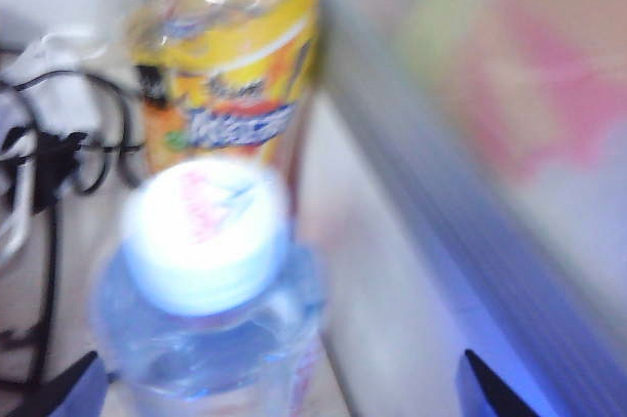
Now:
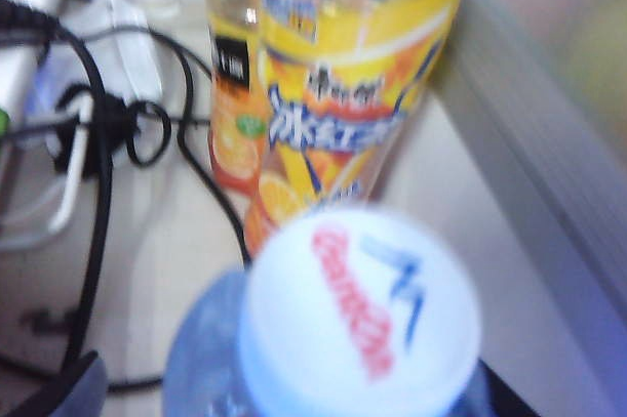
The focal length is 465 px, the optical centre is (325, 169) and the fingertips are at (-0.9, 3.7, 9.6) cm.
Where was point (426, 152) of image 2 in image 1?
[324, 140]
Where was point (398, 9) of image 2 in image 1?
[268, 19]
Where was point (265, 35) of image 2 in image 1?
[171, 57]
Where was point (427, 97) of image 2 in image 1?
[316, 91]
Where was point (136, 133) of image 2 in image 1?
[81, 165]
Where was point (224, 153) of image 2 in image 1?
[156, 168]
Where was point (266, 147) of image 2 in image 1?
[186, 154]
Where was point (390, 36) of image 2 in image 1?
[265, 41]
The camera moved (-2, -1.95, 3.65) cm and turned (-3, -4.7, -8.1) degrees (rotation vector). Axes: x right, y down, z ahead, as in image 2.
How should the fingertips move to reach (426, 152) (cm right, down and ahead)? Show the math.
Match in image 1: (324, 140)
Lens distortion: small
Corrected for the turn = (324, 140) rotated by (3, 4.7, 8.1) degrees = (368, 118)
Disparity in x = 368 - 426 = -58 px
Pixels from centre = 368 - 325 = 43 px
Depth = (focal length × move right - pixels from centre × move ahead) / disparity = (465 × (-2) - 43 × 3.65) / (-58) = (-930 - 156.95) / (-58) = -1086.95 / (-58) = 18.7 cm
Right of the camera = (x - centre x) × depth / focal length = (426 - 325) × 18.7 / 465 = 4.1 cm
Down from the camera = (y - centre y) × depth / focal length = (152 - 169) × 18.7 / 465 = -0.7 cm
Offset = (right, down, depth) - fingertips = (4.1, -0.7, 18.7) - (-0.9, 3.7, 9.6) = (5.0, -4.4, 9.1) cm
Is that point where the fingertips would close? no
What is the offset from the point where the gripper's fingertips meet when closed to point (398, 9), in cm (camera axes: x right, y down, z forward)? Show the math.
Match in image 1: (268, 19)
Lens distortion: small
Corrected for the turn = (268, 19) rotated by (3, 4.7, 8.1) degrees = (329, -11)
Disparity in x = 329 - 398 = -69 px
Pixels from centre = 329 - 325 = 4 px
Depth = (focal length × move right - pixels from centre × move ahead) / disparity = (465 × (-2) - 4 × 3.65) / (-69) = (-930 - 14.6) / (-69) = -944.6 / (-69) = 13.7 cm
Right of the camera = (x - centre x) × depth / focal length = (398 - 325) × 13.7 / 465 = 2.2 cm
Down from the camera = (y - centre y) × depth / focal length = (9 - 169) × 13.7 / 465 = -4.7 cm
Offset = (right, down, depth) - fingertips = (2.2, -4.7, 13.7) - (-0.9, 3.7, 9.6) = (3.1, -8.4, 4.1) cm
Is that point where the fingertips would close? no
